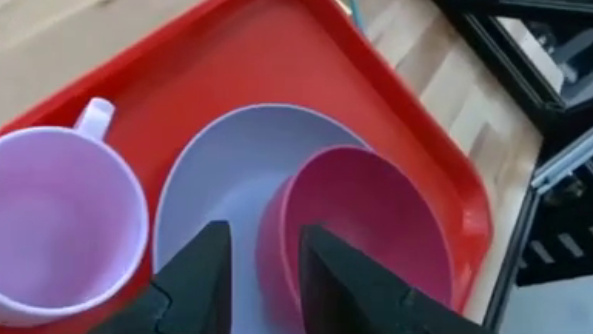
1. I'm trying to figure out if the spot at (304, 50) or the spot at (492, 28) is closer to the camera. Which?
spot at (304, 50)
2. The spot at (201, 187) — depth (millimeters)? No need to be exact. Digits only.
353
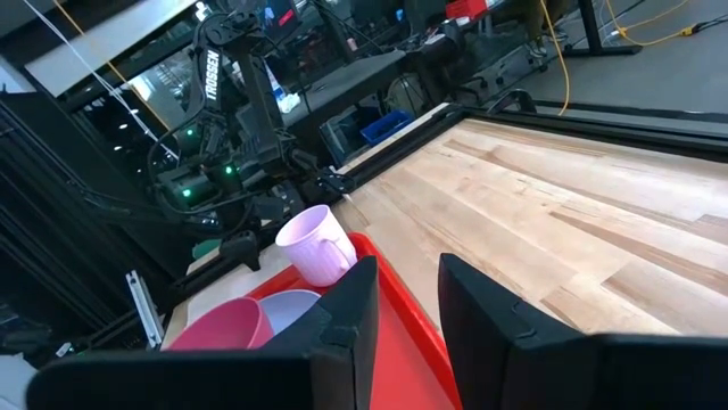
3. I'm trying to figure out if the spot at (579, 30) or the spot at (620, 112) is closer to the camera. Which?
spot at (620, 112)
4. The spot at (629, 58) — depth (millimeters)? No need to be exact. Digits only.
2878
